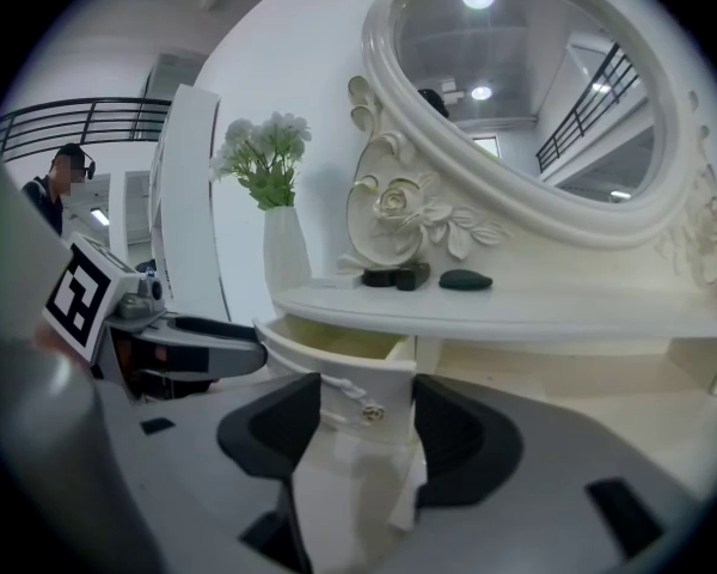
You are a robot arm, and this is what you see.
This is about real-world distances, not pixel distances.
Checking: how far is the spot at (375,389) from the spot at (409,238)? Roughly 0.181 m
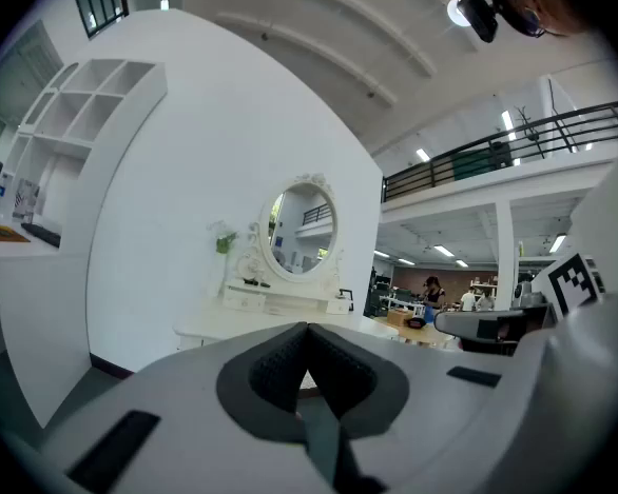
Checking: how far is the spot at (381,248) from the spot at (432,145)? Roughly 4.078 m
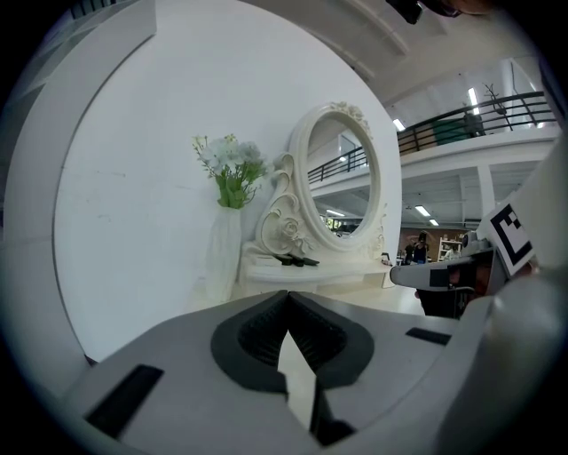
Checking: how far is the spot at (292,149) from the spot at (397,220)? Roughly 0.877 m
